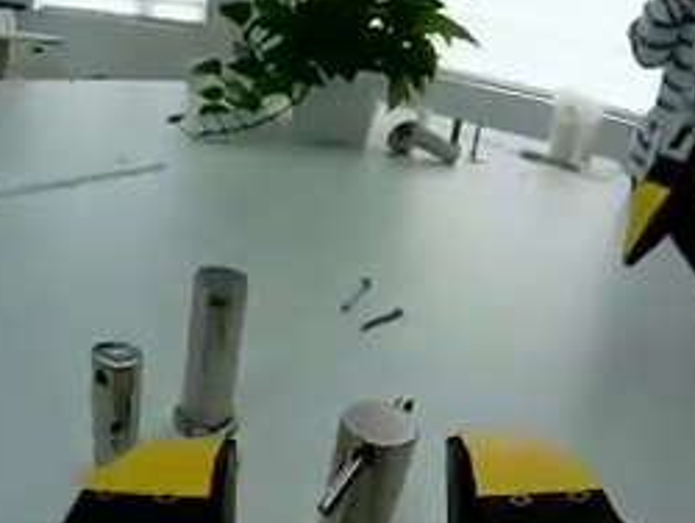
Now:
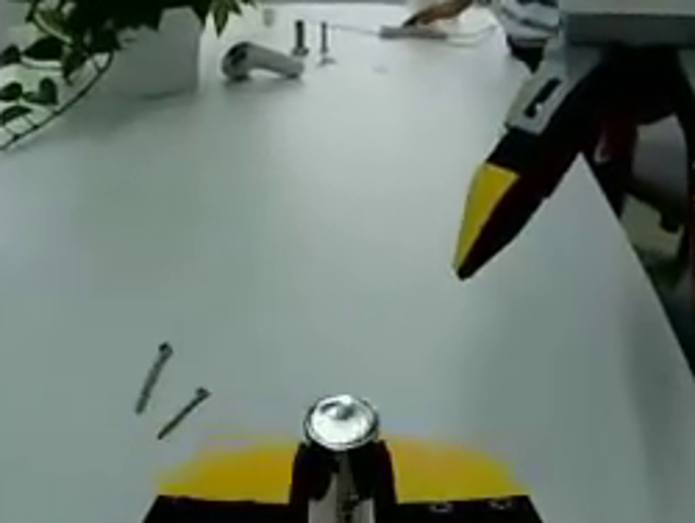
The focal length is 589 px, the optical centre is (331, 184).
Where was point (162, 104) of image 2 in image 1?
[332, 151]
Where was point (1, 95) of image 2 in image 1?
[203, 93]
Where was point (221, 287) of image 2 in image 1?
[402, 266]
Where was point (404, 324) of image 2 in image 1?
[548, 319]
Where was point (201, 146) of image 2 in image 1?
[372, 184]
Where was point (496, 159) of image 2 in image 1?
[651, 179]
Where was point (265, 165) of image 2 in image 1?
[429, 209]
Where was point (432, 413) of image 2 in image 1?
[571, 369]
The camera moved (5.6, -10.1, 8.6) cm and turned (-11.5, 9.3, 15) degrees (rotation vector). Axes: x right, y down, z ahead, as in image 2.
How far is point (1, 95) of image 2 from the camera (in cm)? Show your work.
In image 1: (203, 93)
Lens distortion: too large to triangulate
Estimated depth: about 64.0 cm
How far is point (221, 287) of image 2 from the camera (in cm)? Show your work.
In image 1: (402, 266)
Lens distortion: small
Without the rotation = (402, 266) rotated by (11.5, -9.3, -15) degrees = (310, 140)
Parallax in y = 140 - 287 = -147 px
Pixels from centre = 140 - 184 = -44 px
Depth = (focal length * move down - pixels from centre * move ahead) / parallax = (589 * (-10.1) - (-44) * 8.6) / (-147) = (-5948.9 - (-378.4)) / (-147) = -5570.5 / (-147) = 37.9 cm
